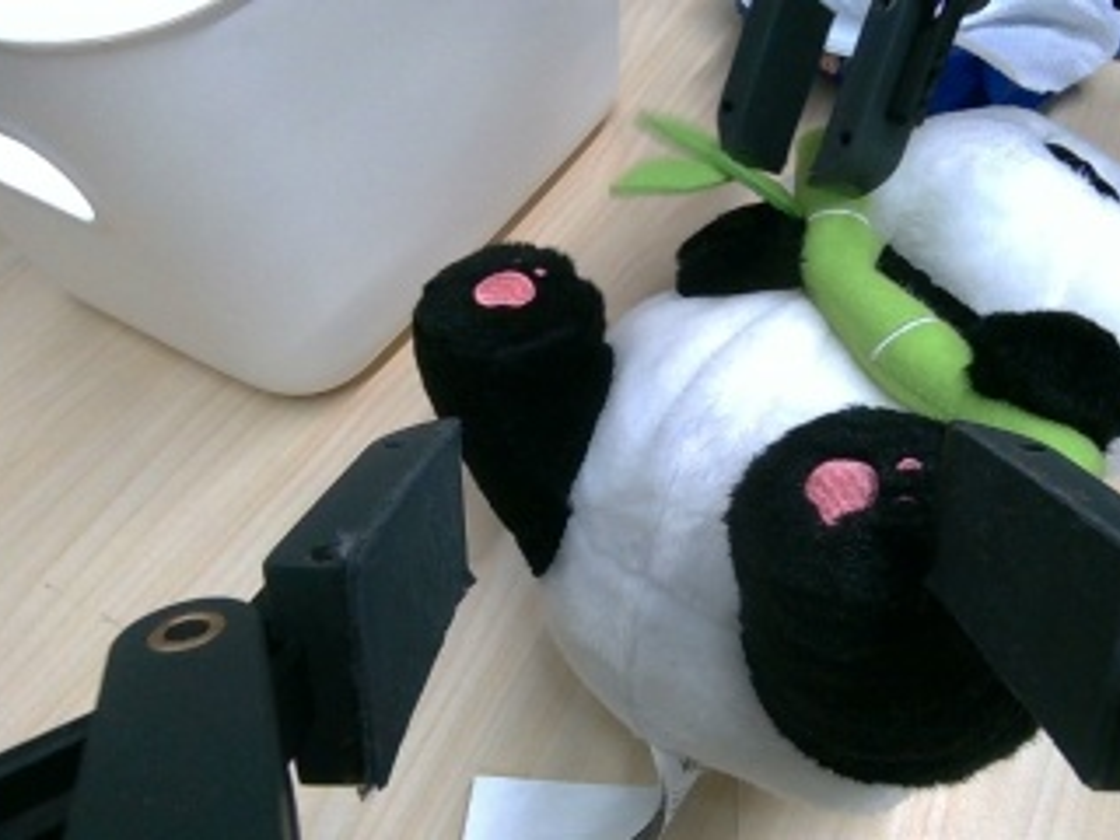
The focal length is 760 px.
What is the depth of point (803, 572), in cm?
12.2
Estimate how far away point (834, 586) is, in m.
0.121
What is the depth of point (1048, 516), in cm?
7.8
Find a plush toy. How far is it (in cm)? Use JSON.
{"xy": [701, 446], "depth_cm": 16.1}
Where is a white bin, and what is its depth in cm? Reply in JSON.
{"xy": [239, 159], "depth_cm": 20.4}
